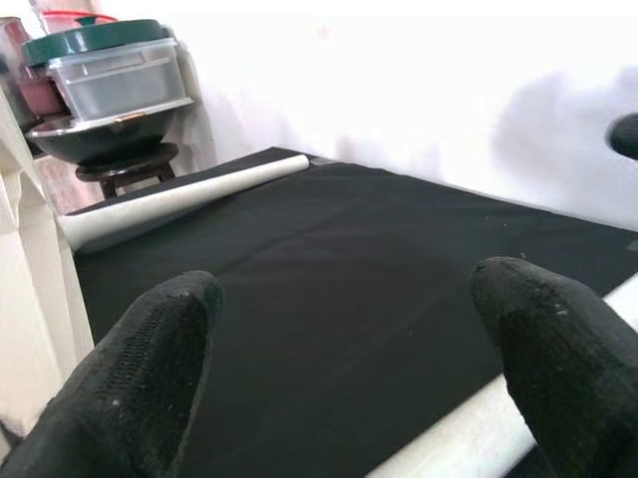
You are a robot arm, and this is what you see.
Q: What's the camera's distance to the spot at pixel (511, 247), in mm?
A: Around 406 mm.
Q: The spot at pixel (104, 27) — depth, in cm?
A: About 92.7 cm from the camera.
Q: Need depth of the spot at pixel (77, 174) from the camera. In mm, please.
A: Close to 1079 mm.
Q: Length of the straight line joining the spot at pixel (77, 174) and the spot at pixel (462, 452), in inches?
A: Looks like 46.2 in.
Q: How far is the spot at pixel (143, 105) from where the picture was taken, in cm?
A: About 103.7 cm.
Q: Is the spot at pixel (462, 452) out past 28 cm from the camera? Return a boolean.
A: false
